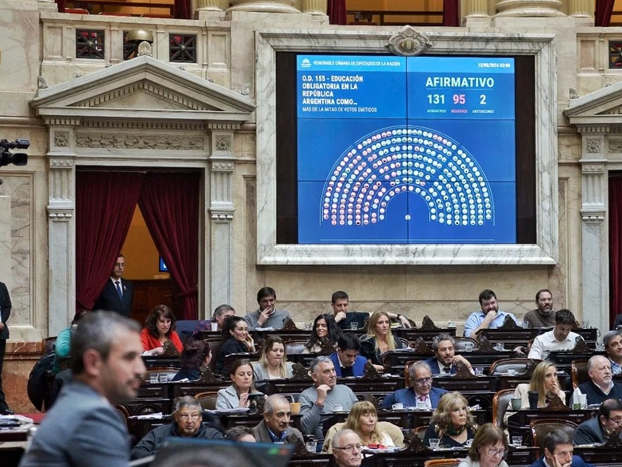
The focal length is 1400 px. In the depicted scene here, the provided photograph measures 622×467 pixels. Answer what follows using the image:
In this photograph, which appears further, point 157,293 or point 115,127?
point 157,293

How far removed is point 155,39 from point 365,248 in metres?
3.39

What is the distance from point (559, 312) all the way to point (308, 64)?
4537 mm

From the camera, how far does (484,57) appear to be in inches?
647

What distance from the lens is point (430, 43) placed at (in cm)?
1627

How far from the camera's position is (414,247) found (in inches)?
642

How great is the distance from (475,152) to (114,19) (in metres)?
4.42

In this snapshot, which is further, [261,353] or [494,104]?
[494,104]

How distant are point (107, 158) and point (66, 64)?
1133 mm

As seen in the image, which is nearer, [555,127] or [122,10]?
[555,127]

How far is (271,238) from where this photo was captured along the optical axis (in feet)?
52.5

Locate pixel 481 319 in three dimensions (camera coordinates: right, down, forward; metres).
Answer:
(1.85, 0.94, 15.25)

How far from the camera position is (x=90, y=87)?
1540 cm

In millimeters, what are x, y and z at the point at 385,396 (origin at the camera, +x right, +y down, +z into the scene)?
(586, 1273, 10960)

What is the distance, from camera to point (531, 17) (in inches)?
662

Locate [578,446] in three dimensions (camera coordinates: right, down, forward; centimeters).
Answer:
(171, 136, 893)

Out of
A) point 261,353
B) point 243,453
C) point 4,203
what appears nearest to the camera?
point 243,453

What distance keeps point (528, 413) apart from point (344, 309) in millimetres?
5081

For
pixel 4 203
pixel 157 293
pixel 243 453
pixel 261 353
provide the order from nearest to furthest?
pixel 243 453 < pixel 261 353 < pixel 4 203 < pixel 157 293

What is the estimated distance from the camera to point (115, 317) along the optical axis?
11.4 ft

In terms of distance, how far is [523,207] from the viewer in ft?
54.0

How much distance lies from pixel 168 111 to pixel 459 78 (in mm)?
3429

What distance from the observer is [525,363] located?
40.5 feet
